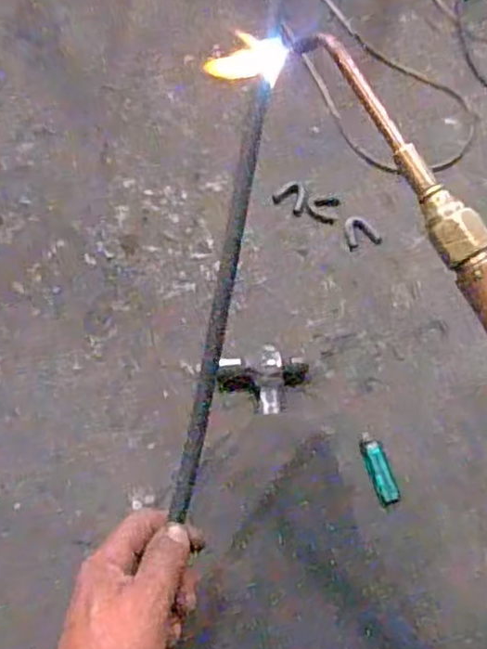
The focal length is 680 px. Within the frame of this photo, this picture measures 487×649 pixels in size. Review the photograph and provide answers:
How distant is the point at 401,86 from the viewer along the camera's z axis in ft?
3.358

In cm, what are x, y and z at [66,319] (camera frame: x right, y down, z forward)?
(-22.8, -0.7, 89.1)

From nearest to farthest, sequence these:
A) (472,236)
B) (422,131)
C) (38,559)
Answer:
1. (472,236)
2. (38,559)
3. (422,131)

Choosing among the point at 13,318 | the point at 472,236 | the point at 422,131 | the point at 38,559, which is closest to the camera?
the point at 472,236

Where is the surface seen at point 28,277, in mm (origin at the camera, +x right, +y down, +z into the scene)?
(-284, -64, 913)

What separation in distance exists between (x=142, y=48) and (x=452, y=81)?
0.495m

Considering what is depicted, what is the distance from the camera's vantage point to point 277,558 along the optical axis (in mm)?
580

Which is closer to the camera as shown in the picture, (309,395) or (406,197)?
(309,395)

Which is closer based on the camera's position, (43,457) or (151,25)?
(43,457)

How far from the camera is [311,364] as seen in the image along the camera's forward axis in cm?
86.2

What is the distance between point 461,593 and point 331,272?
41.9 centimetres

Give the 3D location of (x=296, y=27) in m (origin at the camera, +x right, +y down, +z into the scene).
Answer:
(0.085, -0.479, 1.080)

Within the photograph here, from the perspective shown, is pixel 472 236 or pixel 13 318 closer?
pixel 472 236

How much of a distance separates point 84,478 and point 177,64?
63.5 cm

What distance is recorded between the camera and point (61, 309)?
0.896 meters

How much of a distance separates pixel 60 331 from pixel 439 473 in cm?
50.3

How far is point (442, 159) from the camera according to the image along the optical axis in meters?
0.995

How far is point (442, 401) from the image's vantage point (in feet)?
2.839

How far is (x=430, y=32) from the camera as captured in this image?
1093 millimetres

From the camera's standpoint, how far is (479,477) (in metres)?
0.825

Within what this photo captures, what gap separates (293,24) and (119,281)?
0.521 meters

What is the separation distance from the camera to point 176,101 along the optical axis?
1.024m

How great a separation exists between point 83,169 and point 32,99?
5.86 inches
